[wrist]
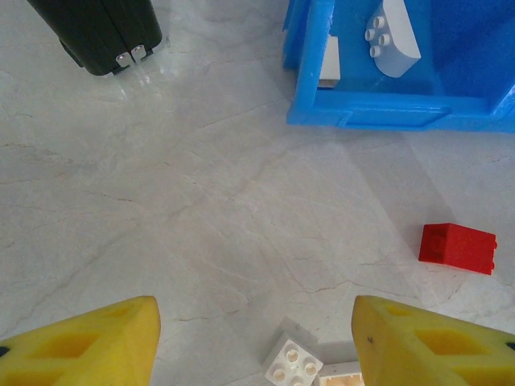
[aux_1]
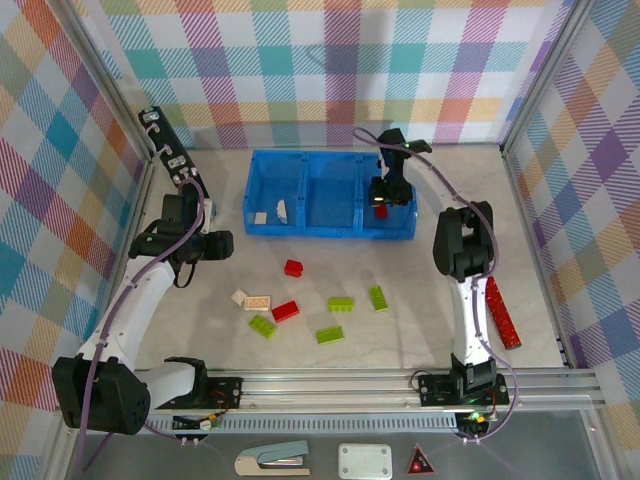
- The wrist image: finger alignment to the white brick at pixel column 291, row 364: Right 2.7 cm, down 13.6 cm
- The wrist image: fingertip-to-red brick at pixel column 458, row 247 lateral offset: Right 15.3 cm
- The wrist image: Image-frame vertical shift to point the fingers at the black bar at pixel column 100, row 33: Up
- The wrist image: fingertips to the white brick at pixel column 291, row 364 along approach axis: 8.0 cm
